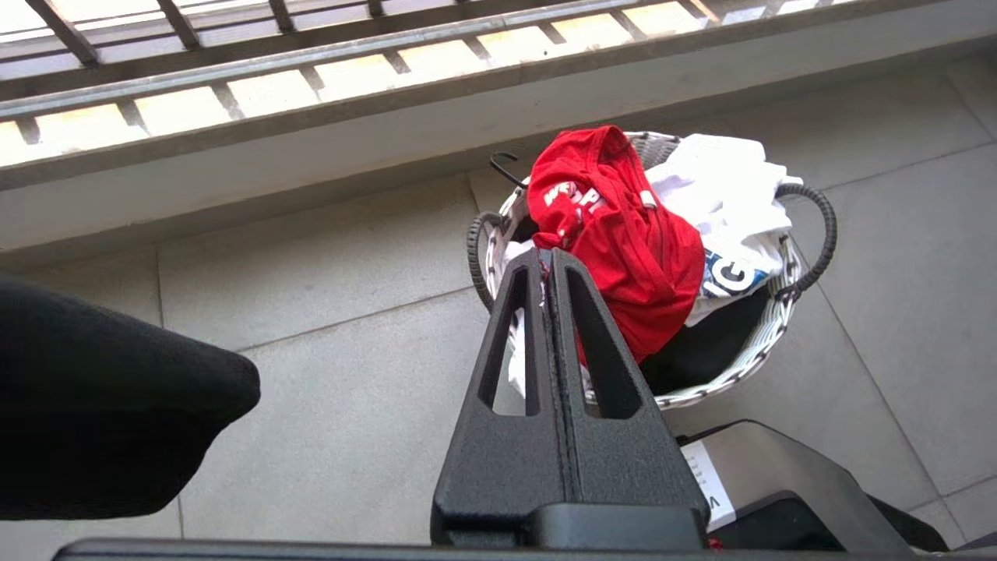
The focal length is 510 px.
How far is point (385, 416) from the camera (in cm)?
83.7
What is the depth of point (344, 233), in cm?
94.4
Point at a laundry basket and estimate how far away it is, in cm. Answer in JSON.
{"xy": [507, 224], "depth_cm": 62.2}
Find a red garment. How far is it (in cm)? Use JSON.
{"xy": [635, 242], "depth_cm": 50.7}
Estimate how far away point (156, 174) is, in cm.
75.0
